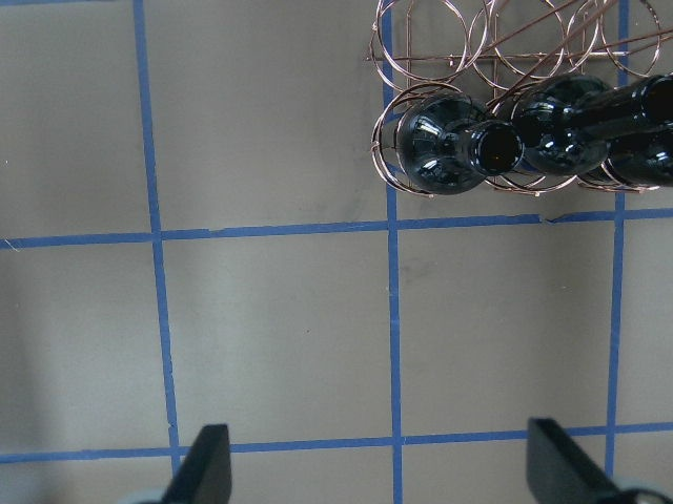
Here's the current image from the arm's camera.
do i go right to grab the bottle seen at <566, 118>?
Yes

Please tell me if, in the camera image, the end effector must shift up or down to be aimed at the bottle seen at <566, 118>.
Up

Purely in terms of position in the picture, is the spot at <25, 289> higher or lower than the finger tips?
Higher

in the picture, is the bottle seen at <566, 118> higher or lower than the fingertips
Higher

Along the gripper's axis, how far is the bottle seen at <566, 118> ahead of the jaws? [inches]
7.0 inches

